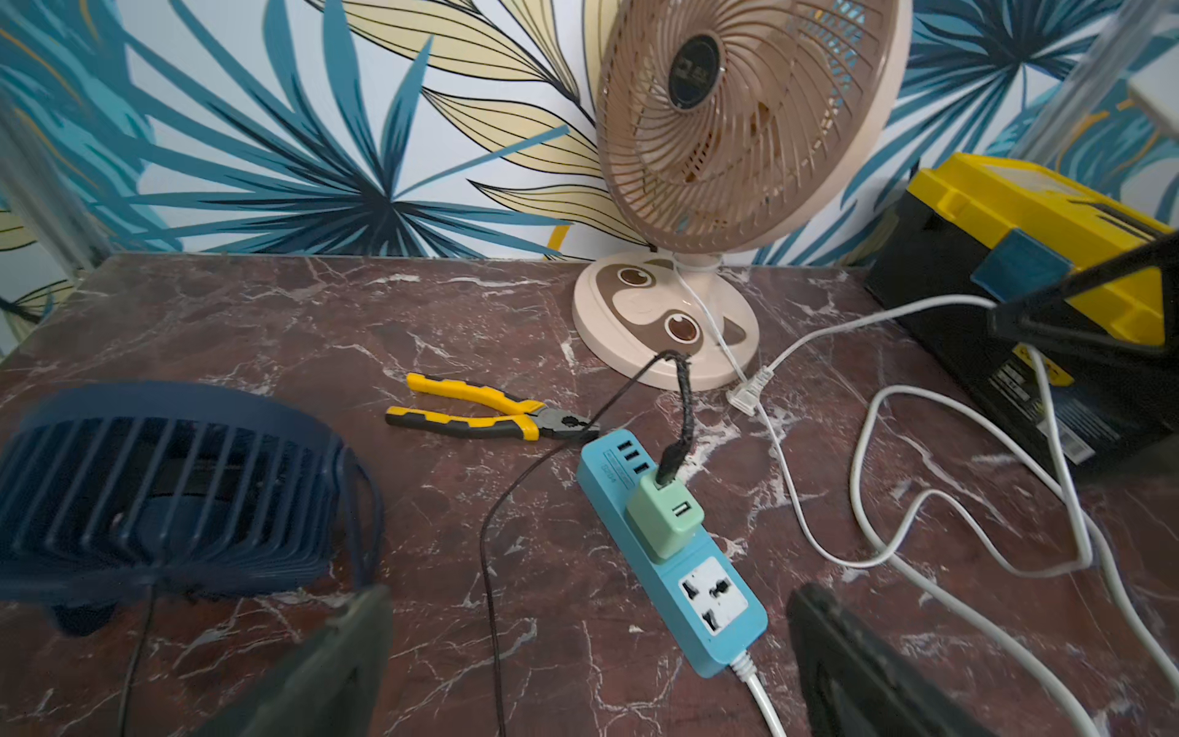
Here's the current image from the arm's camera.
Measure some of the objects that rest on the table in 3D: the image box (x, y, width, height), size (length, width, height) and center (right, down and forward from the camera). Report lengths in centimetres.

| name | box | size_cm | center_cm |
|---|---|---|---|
| yellow black pliers | [385, 373, 214, 68] | [17.4, 3.9, 1.8] | [-8.0, 4.0, 35.7] |

